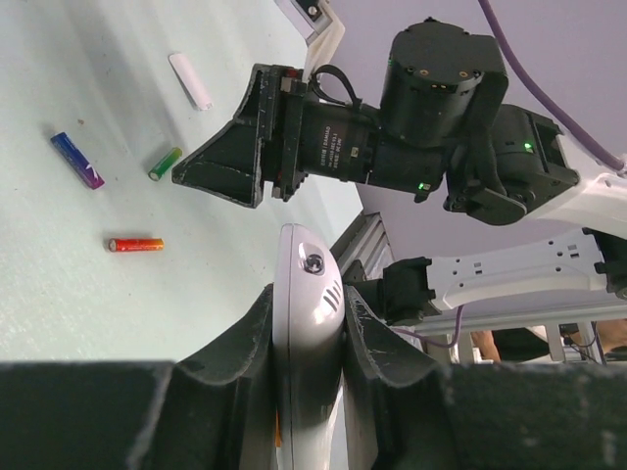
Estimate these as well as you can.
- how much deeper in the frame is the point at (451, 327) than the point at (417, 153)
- 595 millimetres
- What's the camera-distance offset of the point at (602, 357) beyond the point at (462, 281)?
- 409 millimetres
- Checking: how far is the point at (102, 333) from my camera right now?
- 266 millimetres
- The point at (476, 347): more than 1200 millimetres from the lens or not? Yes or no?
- yes
